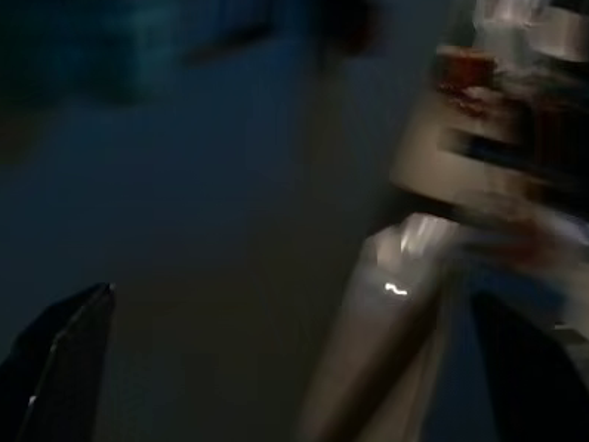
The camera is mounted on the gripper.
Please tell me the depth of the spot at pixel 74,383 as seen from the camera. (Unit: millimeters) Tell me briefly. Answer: Around 85 millimetres.
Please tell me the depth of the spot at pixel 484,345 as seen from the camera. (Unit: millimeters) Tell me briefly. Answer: Around 105 millimetres.
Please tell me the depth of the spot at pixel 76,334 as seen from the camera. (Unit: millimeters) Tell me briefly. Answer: Around 87 millimetres.
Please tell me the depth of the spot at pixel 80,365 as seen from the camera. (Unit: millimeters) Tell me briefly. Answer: Around 89 millimetres.
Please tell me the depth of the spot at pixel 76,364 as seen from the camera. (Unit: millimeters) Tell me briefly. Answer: Around 86 millimetres.
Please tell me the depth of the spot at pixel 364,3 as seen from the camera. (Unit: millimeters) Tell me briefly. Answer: Around 319 millimetres.
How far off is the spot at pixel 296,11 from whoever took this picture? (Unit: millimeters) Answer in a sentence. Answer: I'd estimate 309 millimetres.
